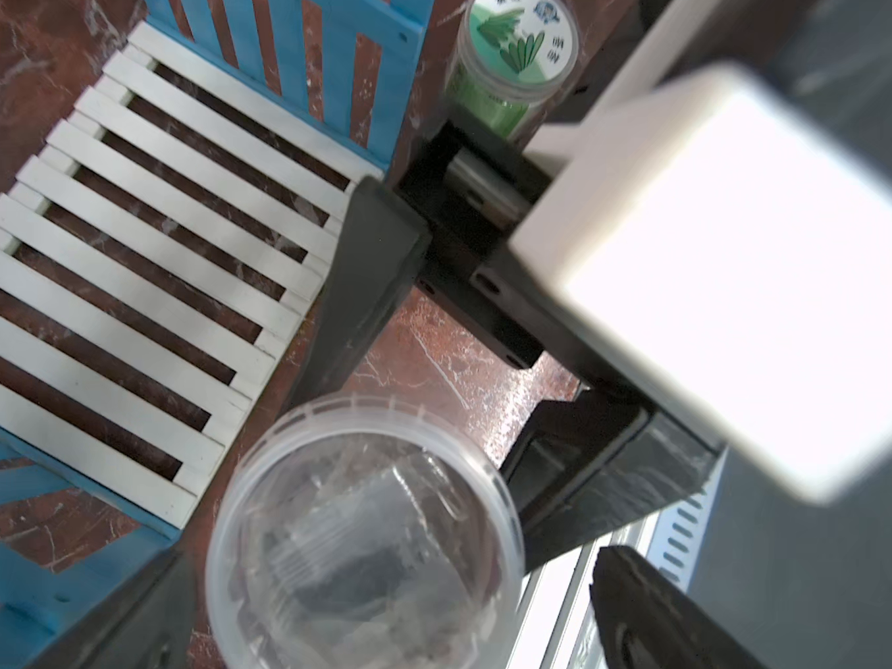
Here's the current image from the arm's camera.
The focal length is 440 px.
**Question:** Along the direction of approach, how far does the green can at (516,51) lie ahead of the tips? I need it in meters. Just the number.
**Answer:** 0.283

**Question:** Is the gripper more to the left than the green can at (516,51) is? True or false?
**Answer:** True

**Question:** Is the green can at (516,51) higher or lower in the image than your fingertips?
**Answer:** Higher

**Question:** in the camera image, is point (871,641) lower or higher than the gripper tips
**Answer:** Lower

